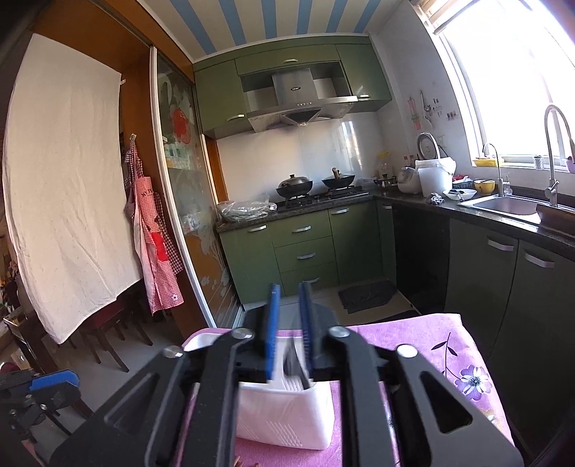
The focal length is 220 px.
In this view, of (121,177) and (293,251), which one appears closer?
(121,177)

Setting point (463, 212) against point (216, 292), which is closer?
point (463, 212)

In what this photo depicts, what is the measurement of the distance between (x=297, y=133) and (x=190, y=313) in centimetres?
185.1

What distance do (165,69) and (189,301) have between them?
1.62 meters

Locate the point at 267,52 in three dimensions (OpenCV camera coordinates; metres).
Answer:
(-0.159, -1.653, 1.473)

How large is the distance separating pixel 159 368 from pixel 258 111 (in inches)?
72.85

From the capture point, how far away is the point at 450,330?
0.29 m

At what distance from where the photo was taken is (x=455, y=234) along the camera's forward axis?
29.44 inches

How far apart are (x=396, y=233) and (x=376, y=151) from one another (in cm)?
114.5

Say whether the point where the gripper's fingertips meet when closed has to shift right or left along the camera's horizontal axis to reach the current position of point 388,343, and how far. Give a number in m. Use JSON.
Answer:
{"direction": "right", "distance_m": 0.179}

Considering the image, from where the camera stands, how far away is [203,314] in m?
1.23

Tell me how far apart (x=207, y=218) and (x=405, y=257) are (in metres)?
1.45

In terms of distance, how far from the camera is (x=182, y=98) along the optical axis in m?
1.37

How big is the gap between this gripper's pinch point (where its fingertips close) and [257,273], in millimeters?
1712

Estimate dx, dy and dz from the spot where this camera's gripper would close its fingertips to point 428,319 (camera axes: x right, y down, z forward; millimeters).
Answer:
(276, 123, 215)

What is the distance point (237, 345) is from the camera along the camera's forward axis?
0.07 metres

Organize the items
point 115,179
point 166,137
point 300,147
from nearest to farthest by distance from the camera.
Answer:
point 115,179 → point 166,137 → point 300,147

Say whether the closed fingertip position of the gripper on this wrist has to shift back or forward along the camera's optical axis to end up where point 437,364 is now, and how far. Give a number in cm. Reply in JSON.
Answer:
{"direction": "forward", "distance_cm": 10.8}

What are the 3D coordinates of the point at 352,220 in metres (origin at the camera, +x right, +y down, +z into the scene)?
(0.520, -0.128, 1.683)

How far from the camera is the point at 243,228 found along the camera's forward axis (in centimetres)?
170.3

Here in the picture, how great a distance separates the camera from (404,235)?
1266 millimetres

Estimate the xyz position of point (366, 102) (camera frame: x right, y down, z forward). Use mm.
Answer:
(739, -1233, 1669)

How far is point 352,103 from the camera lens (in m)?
1.58

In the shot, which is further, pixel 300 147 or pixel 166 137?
pixel 300 147

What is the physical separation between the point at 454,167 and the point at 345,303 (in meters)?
1.27

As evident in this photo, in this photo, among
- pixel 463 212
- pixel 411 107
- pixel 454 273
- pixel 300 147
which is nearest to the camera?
pixel 463 212

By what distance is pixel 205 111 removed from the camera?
1623mm
